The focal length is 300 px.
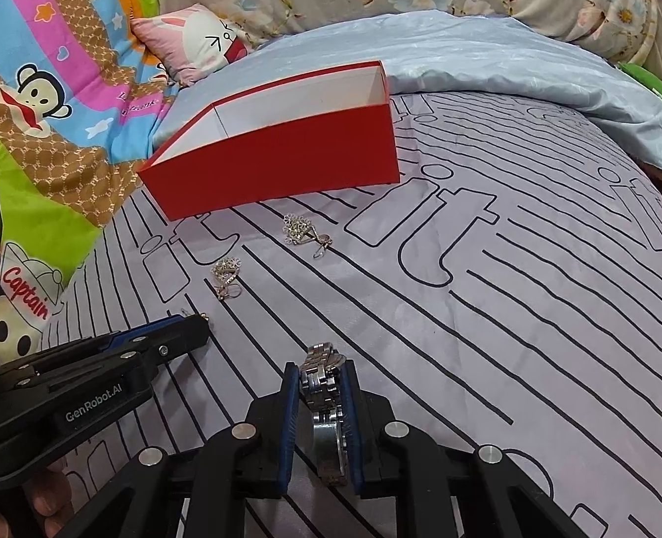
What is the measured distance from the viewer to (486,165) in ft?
0.730

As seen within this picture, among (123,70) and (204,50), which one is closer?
(123,70)

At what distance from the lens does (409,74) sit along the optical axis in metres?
0.344

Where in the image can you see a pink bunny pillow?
[200, 39]

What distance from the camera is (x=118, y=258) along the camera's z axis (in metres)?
0.268

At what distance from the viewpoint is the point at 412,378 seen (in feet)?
0.438

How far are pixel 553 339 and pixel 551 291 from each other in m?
0.030

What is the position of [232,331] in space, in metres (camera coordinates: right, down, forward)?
(-0.059, 0.037, 0.176)

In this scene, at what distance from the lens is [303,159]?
221 mm

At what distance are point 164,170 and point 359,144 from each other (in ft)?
0.552

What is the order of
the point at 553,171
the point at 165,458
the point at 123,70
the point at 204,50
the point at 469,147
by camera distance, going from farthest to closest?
the point at 204,50 → the point at 123,70 → the point at 469,147 → the point at 553,171 → the point at 165,458

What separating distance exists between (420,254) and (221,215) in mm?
176

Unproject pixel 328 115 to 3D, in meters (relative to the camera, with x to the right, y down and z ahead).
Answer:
(-0.001, -0.105, 0.190)

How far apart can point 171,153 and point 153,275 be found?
0.473 ft

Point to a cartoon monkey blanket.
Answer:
(22,112)

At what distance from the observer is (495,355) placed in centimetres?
12.9

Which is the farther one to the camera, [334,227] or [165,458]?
[334,227]

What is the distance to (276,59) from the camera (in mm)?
633

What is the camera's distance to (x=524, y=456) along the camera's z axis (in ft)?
0.308

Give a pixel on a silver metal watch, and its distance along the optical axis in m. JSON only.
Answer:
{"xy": [321, 394], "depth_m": 0.114}
